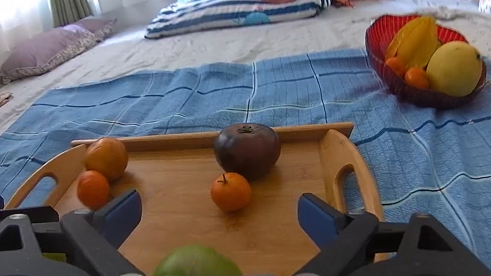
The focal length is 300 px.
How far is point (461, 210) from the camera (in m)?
0.18
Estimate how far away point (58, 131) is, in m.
0.45
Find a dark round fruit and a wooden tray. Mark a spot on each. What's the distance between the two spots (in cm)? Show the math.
Dark round fruit: at (247, 149), depth: about 27.9 cm
Wooden tray: at (173, 170), depth: about 33.6 cm
Difference in the image plane: about 8.3 cm
Depth difference = 33.6 - 27.9 = 5.7 cm
Total distance = sqrt(difference in the image plane^2 + depth difference^2) = sqrt(8.3^2 + 5.7^2) = 10.1 cm
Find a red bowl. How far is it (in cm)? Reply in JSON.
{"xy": [382, 31], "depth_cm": 44.8}
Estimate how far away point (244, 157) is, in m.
0.28
